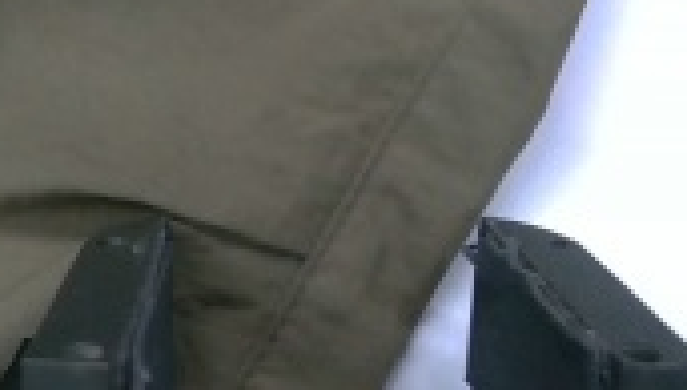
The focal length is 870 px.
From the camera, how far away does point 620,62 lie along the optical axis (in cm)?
15.3

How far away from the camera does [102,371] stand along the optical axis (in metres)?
0.071

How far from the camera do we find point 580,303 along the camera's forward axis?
0.085 m

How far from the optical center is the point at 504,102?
125mm

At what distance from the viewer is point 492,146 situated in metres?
0.125

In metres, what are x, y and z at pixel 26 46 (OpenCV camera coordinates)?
(-0.049, -0.023, 0.130)

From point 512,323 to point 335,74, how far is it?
48mm

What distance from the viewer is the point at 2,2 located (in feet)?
0.432

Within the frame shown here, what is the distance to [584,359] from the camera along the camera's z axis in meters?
0.077

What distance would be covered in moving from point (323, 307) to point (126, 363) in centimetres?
4.6

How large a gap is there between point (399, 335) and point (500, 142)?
0.030 meters

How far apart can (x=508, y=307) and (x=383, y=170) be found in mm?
33

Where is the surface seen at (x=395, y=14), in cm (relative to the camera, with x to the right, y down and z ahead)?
(0.7, -2.6, 12.7)

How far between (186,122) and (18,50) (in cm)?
3.0

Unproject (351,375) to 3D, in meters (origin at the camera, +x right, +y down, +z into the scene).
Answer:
(0.001, 0.024, 0.117)

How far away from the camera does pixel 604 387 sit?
7.6 centimetres

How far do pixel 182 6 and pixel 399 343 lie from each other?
2.39 inches

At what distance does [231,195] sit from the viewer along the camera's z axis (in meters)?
0.118
